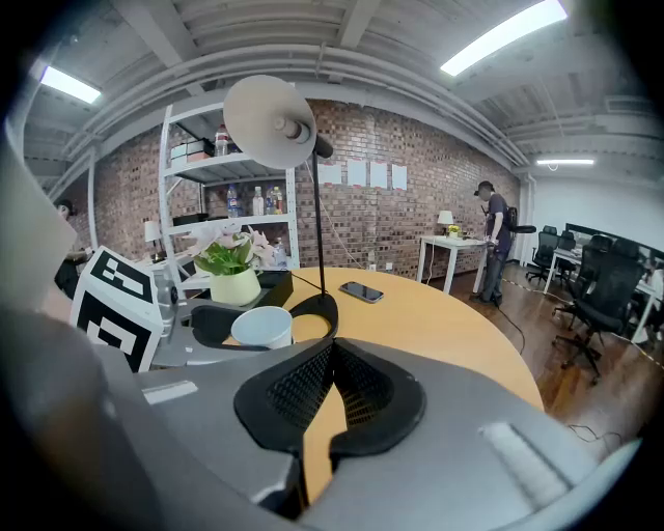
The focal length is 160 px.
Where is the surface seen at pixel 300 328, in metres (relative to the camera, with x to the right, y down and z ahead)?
(-0.082, 0.160, 0.353)

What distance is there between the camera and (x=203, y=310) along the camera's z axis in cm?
14.8

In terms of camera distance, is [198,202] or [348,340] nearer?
[348,340]

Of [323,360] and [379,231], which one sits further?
[379,231]

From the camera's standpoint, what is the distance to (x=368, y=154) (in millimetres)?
1517

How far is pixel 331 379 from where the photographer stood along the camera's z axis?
0.095 m

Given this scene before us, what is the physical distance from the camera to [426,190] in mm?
1788

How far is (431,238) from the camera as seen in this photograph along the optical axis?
1830 millimetres

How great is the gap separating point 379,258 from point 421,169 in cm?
130.4

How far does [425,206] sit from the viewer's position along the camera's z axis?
6.069ft

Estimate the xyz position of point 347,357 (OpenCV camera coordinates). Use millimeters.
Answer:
(8, 59, 87)

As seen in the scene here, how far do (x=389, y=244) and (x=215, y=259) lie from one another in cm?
184.3

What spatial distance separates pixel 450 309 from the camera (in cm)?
39.3

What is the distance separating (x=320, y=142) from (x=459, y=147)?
112.41 inches

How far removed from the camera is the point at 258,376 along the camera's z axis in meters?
0.058

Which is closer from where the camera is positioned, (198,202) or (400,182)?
(198,202)

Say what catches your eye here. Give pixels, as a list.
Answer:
- cups [263, 327]

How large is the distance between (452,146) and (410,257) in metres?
1.875
